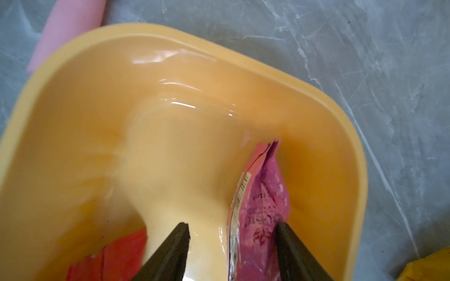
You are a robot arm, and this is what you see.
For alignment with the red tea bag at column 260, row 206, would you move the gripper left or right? right
